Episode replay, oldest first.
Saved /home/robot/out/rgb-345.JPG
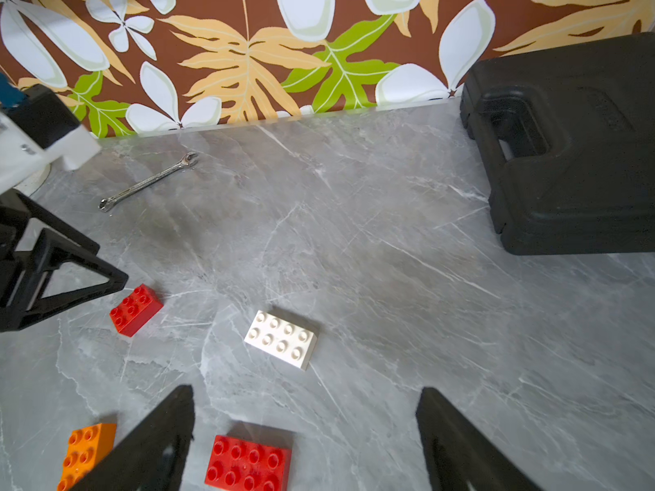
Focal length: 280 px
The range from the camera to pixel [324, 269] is 317 mm.
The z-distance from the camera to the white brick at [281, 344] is 258 mm.
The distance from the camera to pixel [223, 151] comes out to 456 mm.
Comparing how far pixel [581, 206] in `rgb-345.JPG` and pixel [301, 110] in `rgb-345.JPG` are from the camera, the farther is pixel [301, 110] in `rgb-345.JPG`.
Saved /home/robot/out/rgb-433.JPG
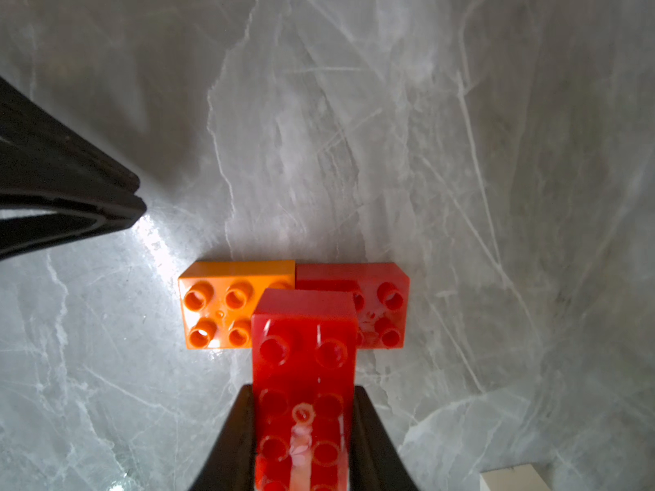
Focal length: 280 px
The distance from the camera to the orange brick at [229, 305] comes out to 110 mm.
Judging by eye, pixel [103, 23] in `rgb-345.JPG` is 400 mm from the camera.
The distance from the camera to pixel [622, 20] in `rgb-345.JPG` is 368 mm.
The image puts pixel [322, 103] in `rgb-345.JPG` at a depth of 486 mm.
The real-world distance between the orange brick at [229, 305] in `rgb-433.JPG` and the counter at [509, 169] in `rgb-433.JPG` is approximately 136 mm.
